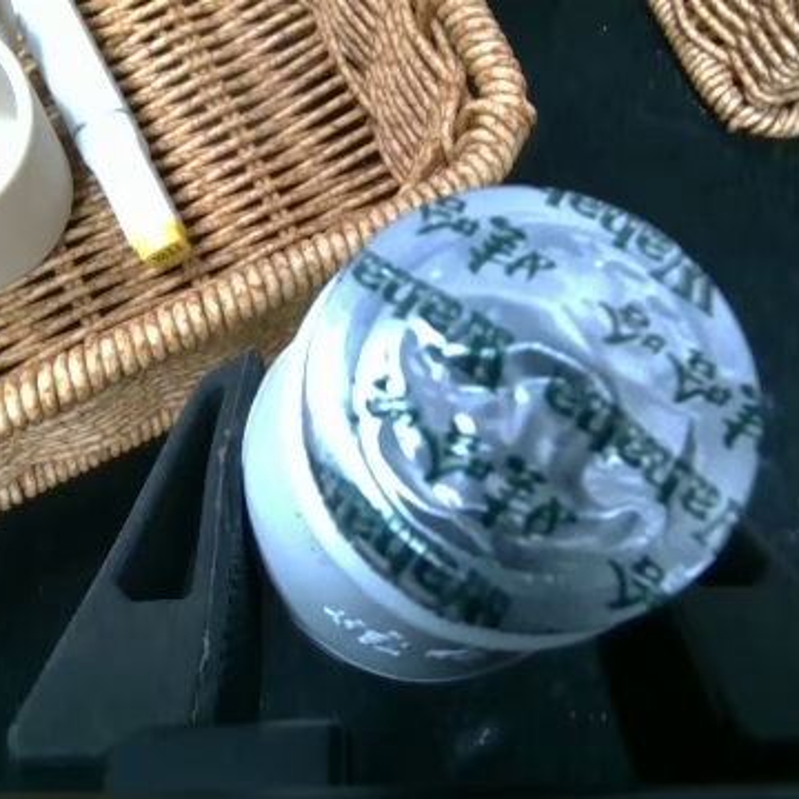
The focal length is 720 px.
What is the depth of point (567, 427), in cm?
6.4
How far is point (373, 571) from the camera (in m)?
0.065
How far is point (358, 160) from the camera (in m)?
0.198
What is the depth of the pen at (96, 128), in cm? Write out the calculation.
Real span ≈ 1.6 cm
Endpoints: (73, 140), (129, 112)
Apparent span = √((129 - 73)² + (140 - 112)²) = 63 px
Depth = focal length · real span / apparent span = 720 · 1.6 / 63 = 18.3 cm
